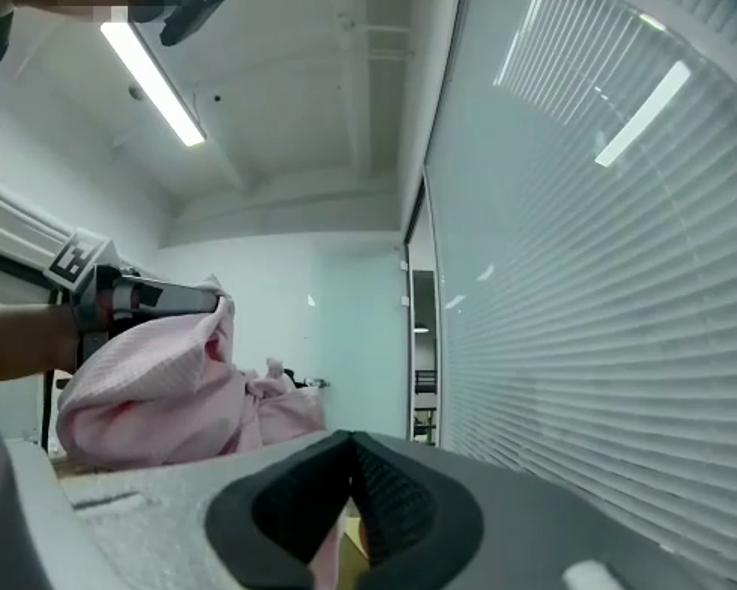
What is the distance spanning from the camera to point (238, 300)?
7.316ft

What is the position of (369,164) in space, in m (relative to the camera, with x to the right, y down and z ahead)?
(0.026, -1.625, 2.682)

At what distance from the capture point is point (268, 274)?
230.0cm

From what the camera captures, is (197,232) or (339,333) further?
(197,232)

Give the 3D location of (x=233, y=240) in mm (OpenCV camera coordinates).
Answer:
(-1615, -696, 2486)

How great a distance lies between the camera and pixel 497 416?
0.550 m

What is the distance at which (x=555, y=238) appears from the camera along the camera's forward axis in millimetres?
395

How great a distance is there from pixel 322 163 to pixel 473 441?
3236mm

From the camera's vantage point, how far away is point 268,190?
9.121 ft

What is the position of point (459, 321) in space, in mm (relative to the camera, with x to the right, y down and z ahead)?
(366, 101, 885)

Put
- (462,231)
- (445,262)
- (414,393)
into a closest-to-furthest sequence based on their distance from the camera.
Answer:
(462,231), (445,262), (414,393)

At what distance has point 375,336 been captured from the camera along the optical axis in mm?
2057

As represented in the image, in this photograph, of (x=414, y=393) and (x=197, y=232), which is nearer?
(x=414, y=393)

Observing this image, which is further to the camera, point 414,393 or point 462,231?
point 414,393

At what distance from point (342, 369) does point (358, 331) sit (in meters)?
0.378

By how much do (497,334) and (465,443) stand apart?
0.429 metres

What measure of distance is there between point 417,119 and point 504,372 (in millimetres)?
1769

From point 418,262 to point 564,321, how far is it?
209.1 centimetres

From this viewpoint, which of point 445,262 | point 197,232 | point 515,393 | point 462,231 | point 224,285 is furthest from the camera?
point 197,232

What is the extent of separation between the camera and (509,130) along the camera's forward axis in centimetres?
51.0

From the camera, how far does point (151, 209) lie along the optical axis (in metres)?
2.344

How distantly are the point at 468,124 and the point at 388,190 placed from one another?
6.882 feet

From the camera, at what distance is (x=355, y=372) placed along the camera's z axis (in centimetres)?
196.5
